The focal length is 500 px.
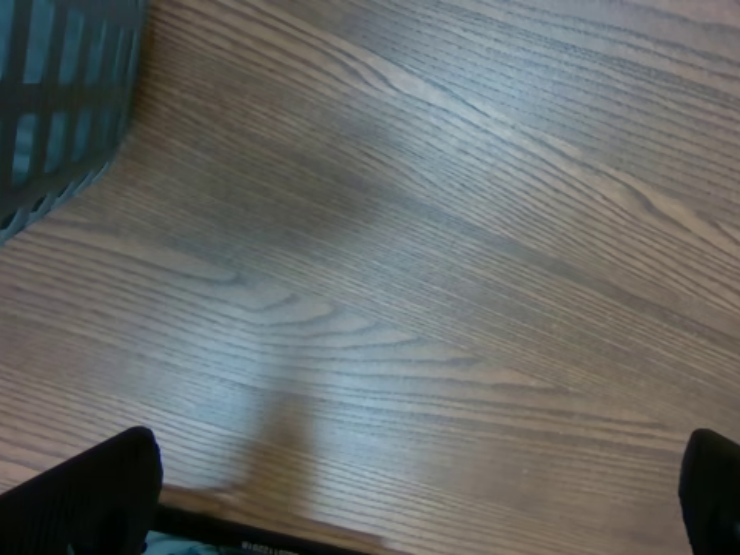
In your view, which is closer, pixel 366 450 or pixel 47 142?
pixel 47 142

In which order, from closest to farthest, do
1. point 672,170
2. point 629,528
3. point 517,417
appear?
point 672,170
point 517,417
point 629,528

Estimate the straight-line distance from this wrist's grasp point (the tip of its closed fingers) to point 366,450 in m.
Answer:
0.32

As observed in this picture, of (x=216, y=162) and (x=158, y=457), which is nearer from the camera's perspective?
(x=158, y=457)

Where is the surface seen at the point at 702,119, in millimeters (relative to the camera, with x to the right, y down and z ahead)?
(226, -108, 319)

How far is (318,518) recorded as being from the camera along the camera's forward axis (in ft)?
1.35

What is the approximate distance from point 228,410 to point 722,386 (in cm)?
39.7

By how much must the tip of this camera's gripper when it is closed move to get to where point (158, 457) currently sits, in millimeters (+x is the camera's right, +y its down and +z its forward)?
(-48, 1, 5)

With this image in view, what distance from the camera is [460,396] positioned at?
381 mm

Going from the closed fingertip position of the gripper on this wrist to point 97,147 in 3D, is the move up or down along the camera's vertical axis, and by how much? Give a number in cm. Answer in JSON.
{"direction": "up", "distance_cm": 9.7}

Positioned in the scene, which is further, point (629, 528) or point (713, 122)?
point (629, 528)

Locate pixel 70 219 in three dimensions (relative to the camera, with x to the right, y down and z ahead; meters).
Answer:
(-0.185, -0.036, 0.326)

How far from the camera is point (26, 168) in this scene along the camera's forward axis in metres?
0.18

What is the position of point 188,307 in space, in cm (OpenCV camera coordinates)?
(-12.1, 2.0, 34.8)

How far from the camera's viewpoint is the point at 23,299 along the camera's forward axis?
1.120 feet

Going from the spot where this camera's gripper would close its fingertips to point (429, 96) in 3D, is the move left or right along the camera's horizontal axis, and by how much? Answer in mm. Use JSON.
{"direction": "right", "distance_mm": 30}

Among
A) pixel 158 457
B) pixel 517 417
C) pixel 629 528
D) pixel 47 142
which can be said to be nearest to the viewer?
pixel 158 457

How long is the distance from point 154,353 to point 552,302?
0.932ft

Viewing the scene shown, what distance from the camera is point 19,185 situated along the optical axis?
0.18 meters

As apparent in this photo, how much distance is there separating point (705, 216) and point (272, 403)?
34.5 cm

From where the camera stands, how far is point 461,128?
0.32m

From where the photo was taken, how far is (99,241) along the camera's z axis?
33.1cm

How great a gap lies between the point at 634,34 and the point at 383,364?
277 mm

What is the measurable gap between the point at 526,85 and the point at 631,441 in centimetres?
30.4

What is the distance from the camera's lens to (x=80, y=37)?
0.20m

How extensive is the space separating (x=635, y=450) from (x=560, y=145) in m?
0.27

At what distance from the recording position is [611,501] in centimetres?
42.5
